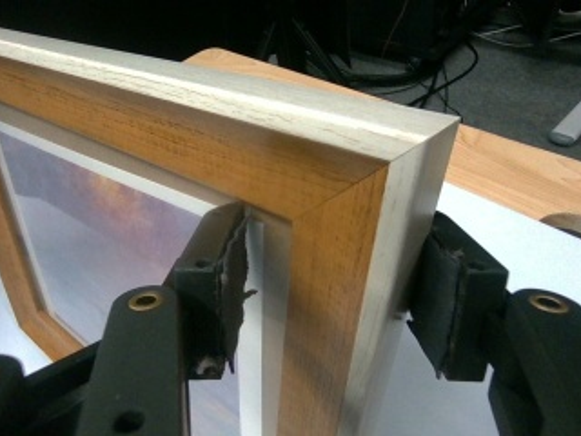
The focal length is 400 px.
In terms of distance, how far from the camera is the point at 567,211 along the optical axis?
297 mm

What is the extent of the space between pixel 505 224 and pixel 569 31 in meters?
1.647

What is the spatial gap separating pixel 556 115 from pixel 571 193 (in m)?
1.197

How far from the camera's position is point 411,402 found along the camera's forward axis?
209mm

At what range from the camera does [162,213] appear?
12.7cm

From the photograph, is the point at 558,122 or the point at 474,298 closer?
the point at 474,298

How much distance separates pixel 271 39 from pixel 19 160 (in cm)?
144.8

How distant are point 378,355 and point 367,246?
0.028 meters

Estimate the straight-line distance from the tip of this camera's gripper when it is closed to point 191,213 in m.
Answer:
0.036

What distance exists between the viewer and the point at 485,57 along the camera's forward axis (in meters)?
1.574

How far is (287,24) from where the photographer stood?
1.466m

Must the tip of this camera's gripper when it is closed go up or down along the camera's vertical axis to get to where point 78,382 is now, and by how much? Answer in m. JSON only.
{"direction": "down", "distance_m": 0.020}

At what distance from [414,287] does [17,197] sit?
0.699 feet

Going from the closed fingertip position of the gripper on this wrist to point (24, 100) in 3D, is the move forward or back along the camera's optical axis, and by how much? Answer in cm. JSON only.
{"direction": "forward", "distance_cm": 5.1}

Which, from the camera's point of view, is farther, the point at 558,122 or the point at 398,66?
the point at 398,66

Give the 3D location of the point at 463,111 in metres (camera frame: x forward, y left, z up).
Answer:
(1.370, -0.598, 0.367)

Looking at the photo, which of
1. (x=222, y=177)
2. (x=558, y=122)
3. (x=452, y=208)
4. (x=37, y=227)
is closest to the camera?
(x=222, y=177)

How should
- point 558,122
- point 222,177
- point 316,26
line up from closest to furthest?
point 222,177 → point 558,122 → point 316,26

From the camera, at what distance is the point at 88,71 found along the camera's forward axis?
0.113 m

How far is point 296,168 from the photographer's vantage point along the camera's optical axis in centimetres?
7.9

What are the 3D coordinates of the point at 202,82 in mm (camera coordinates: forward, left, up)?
(89, 20, 31)

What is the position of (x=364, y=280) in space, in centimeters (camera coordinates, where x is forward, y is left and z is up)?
(7.8, -1.4, -1.2)

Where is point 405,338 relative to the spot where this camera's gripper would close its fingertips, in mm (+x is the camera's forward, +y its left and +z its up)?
(120, -61, -64)

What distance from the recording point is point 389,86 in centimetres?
156.1

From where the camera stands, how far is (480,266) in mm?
72

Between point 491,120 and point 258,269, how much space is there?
1.430m

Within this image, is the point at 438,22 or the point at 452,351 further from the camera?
the point at 438,22
